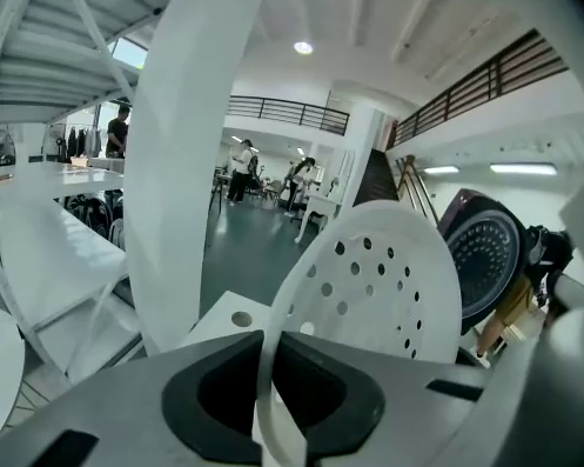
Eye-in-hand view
Tell me the distance between the camera and the point at (323, 158). Use centimetres. Just the number.
Answer:
533
Which one is more distant from the lens: the point at (146, 326) or the point at (122, 301)?
Answer:
point at (122, 301)
Is the point at (407, 155) farther from the camera than the point at (290, 105)?
Answer:
no
How far back from the lens is the point at (272, 93) (centimetres)? Just the number.
Answer:
498
Give me the range from the camera to the point at (263, 267). Use centimetres. Just the number.
Answer:
176
Please estimate how far the point at (290, 105) lies from the point at (146, 326). Use centimetres. Just the number.
Answer:
647
